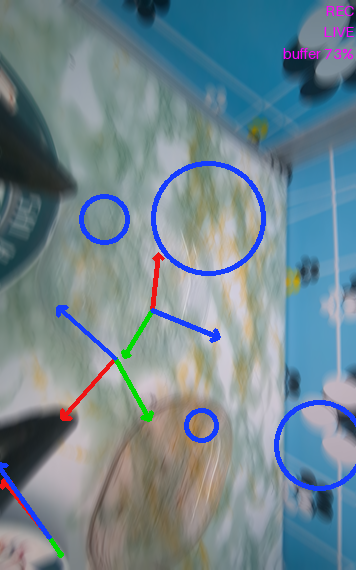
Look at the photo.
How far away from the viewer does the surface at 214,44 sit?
26.0 centimeters
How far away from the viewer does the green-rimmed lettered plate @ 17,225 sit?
15.6 centimeters
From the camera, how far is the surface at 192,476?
23.1 centimeters
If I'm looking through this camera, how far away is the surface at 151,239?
22.3 centimeters
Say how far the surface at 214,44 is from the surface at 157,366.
35.6 centimeters
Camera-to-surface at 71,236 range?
17.8 centimeters
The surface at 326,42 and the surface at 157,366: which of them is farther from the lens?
the surface at 326,42
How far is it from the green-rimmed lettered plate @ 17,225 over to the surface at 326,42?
35.5 centimeters
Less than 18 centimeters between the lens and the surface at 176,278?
no
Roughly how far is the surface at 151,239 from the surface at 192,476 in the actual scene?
26.2 centimeters
